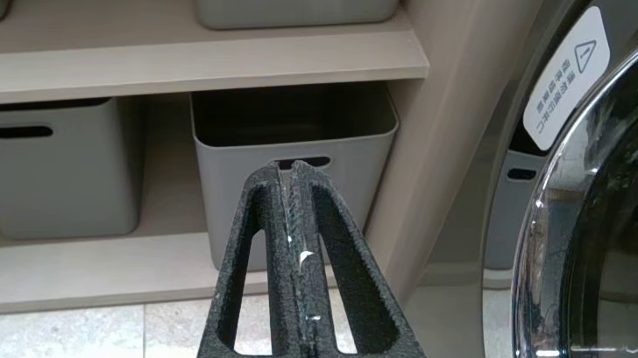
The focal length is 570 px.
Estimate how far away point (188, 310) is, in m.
0.896
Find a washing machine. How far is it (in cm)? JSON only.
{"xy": [633, 213], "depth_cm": 36.6}
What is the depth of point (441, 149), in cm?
59.0
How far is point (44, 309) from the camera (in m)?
0.889
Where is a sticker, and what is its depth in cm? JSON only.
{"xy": [574, 70], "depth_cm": 34.3}
